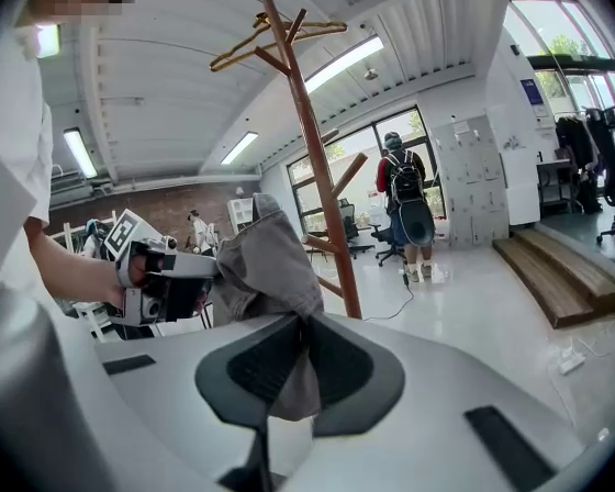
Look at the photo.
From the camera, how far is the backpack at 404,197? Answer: 1.48 m
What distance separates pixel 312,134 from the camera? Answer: 0.28 m
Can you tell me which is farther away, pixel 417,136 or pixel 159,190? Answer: Pixel 159,190
